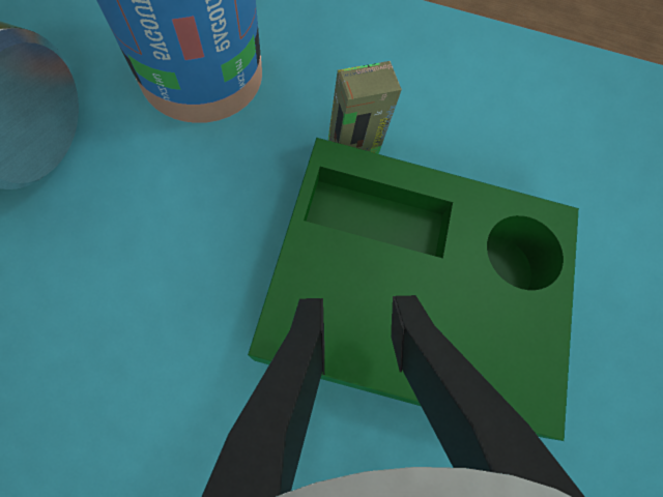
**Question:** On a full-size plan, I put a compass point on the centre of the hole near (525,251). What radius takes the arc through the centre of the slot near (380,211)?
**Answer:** 6 cm.

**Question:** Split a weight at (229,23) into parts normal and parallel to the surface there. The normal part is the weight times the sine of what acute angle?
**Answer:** 0 degrees.

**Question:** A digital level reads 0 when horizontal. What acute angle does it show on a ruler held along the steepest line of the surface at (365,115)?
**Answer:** 90 degrees.

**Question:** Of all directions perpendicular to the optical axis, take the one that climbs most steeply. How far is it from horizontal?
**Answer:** 19 degrees.

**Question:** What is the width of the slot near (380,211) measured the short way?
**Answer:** 3 cm.

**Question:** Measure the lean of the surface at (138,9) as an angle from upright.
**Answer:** 0 degrees.

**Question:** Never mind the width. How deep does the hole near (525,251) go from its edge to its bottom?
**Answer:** 3 cm.

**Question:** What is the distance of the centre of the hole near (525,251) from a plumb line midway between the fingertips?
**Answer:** 8 cm.

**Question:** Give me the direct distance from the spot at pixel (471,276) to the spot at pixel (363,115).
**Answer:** 8 cm.

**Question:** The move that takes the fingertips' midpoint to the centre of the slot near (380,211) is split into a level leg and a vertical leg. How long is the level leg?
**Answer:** 5 cm.

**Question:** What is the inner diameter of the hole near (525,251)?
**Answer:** 3 cm.

